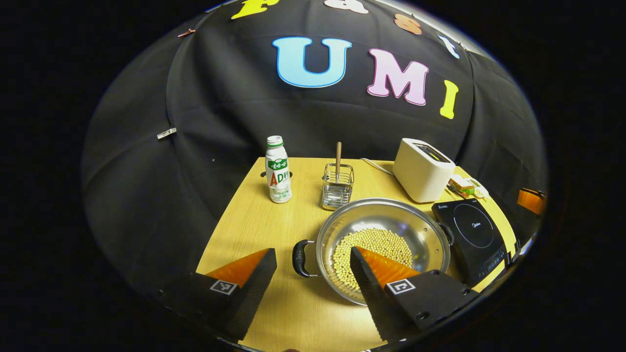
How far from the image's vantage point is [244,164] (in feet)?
2.272

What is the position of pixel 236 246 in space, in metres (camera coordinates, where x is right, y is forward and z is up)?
(-0.173, 0.285, -0.165)

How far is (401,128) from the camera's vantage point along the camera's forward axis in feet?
2.278

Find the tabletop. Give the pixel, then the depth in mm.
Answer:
[254, 220], 358 mm

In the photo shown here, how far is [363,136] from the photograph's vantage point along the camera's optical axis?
71.6 cm

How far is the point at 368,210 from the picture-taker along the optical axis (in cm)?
33.4

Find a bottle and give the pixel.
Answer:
[278, 171]

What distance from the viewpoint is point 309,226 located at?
14.14 inches

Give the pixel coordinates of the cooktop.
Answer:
[474,237]

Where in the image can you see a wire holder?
(338, 187)

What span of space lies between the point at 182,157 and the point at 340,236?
2.354 ft

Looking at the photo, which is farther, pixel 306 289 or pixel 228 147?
pixel 228 147

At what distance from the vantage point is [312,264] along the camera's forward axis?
0.269m

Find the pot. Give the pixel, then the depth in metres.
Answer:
[381,245], 0.293 metres

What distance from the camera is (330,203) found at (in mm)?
398

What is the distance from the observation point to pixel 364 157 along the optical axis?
788 mm

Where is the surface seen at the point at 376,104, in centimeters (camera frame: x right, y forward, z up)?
(27.9, 61.8, 39.2)

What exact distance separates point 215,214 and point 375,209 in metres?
0.711

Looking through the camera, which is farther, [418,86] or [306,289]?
[418,86]

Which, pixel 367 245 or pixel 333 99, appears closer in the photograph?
pixel 367 245

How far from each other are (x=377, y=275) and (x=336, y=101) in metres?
0.690

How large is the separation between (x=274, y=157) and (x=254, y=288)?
0.307 meters

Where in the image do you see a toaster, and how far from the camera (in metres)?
(422, 168), 0.394 metres
